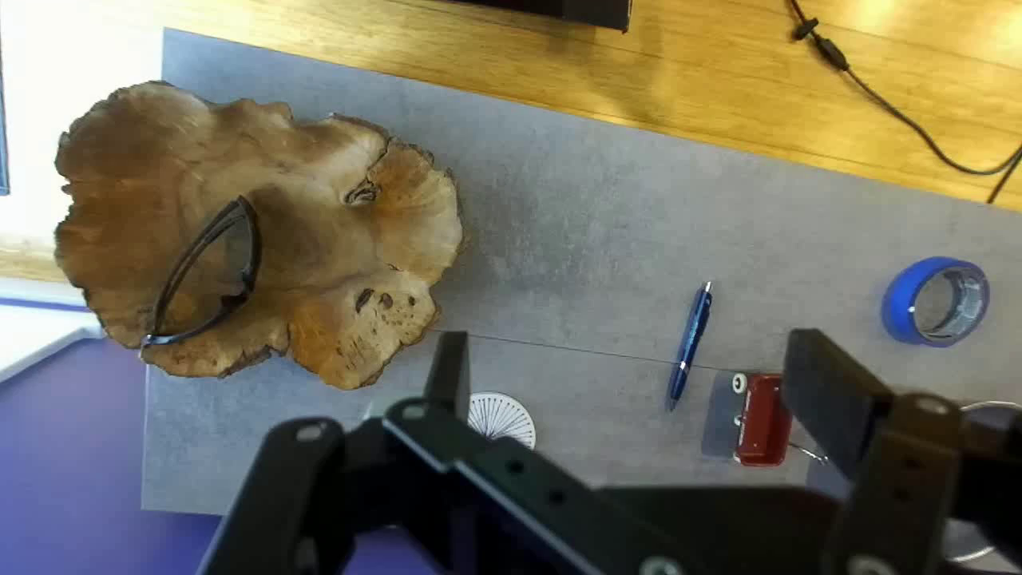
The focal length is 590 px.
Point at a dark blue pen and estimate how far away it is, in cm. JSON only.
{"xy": [700, 306], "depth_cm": 59.0}
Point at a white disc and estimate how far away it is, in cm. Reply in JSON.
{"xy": [498, 416], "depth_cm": 58.4}
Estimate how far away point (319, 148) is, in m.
0.476
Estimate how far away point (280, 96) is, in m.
0.496
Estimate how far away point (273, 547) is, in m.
0.083
